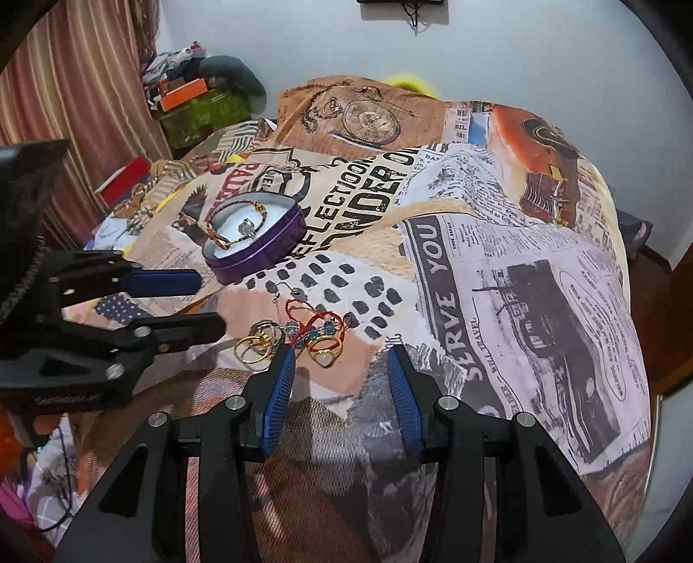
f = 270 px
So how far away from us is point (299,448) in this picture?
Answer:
The depth of point (299,448) is 10.5 centimeters.
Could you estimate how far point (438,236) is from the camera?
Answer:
In this image, the depth of point (438,236) is roughly 18.9 centimeters.
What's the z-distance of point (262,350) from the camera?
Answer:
The estimated depth of point (262,350) from the camera is 14.5 centimeters.
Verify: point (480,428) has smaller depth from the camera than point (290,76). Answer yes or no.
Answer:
Yes
